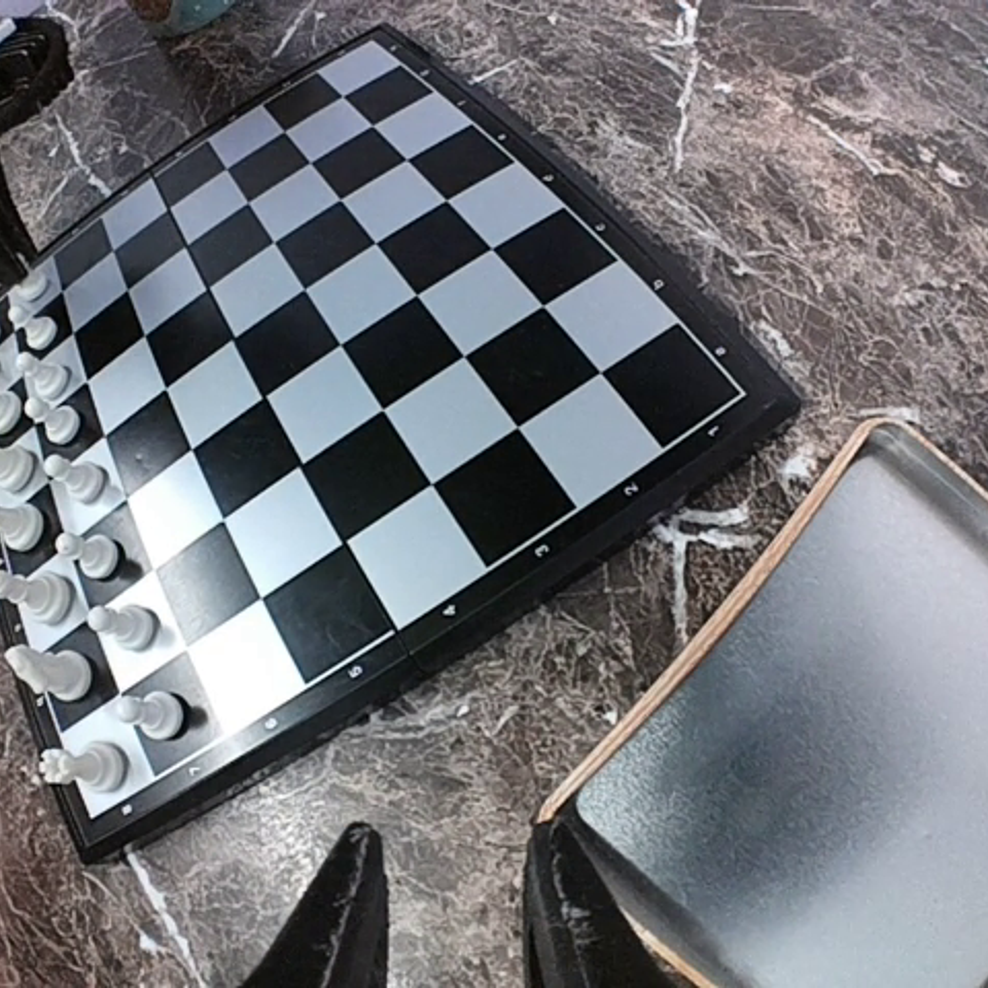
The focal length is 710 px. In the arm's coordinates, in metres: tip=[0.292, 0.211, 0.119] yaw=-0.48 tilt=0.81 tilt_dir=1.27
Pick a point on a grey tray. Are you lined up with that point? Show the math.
Grey tray: pixel (875, 793)
Spot straight below the gripper: (526, 797)
Error right in the picture ≈ 0.106 m
Error up in the picture ≈ -0.009 m
Picture right, in the arm's axes = (cos(yaw), sin(yaw)) = (cos(-0.48), sin(-0.48)) = (0.887, -0.462)
Picture up, in the arm's axes = (-sin(yaw), cos(yaw)) = (0.462, 0.887)
Move = error right × picture right + error up × picture up = 0.106 × (0.887, -0.462) + (-0.009) × (0.462, 0.887) = (0.090, -0.057) m
Goal = tip + move = (0.292, 0.211) + (0.090, -0.057) = (0.382, 0.154) m
Length of the move = √(0.090² + (-0.057)²) = 0.107 m
Lined up (within 0.02 m)? 0.107 ≥ 0.02, so no
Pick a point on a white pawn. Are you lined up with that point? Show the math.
White pawn: pixel (93, 554)
Spot straight below the gripper: (526, 797)
Error right in the picture ≈ -0.147 m
Error up in the picture ≈ 0.076 m
Picture right, in the arm's axes = (cos(yaw), sin(yaw)) = (cos(-0.48), sin(-0.48)) = (0.887, -0.462)
Picture up, in the arm's axes = (-sin(yaw), cos(yaw)) = (0.462, 0.887)
Move = error right × picture right + error up × picture up = -0.147 × (0.887, -0.462) + 0.076 × (0.462, 0.887) = (-0.095, 0.135) m
Goal = tip + move = (0.292, 0.211) + (-0.095, 0.135) = (0.197, 0.346) m
Length of the move = √((-0.095)² + 0.135²) = 0.165 m
Lined up (within 0.02 m)? 0.165 ≥ 0.02, so no
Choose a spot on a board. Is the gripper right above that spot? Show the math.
Board: pixel (392, 379)
Spot straight below the gripper: (526, 797)
Error right in the picture ≈ -0.038 m
Error up in the picture ≈ 0.131 m
Picture right, in the arm's axes = (cos(yaw), sin(yaw)) = (cos(-0.48), sin(-0.48)) = (0.887, -0.462)
Picture up, in the arm's axes = (-sin(yaw), cos(yaw)) = (0.462, 0.887)
Move = error right × picture right + error up × picture up = -0.038 × (0.887, -0.462) + 0.131 × (0.462, 0.887) = (0.027, 0.134) m
Goal = tip + move = (0.292, 0.211) + (0.027, 0.134) = (0.319, 0.345) m
Length of the move = √(0.027² + 0.134²) = 0.137 m
Lined up (within 0.02 m)? 0.137 ≥ 0.02, so no
